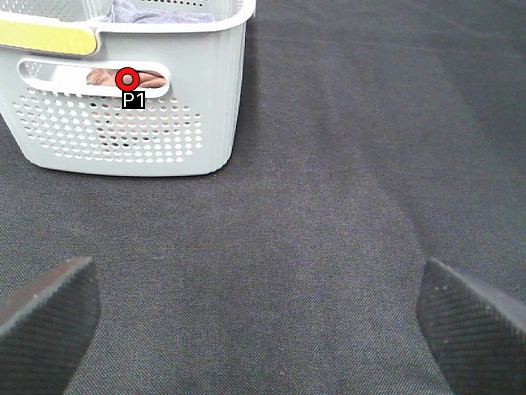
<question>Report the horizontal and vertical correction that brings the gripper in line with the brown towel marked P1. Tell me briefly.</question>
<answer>Approximately 12.6 cm left and 2.2 cm up.</answer>
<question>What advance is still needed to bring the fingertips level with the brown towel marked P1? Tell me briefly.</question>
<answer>The brown towel marked P1 is 30.8 cm ahead.</answer>
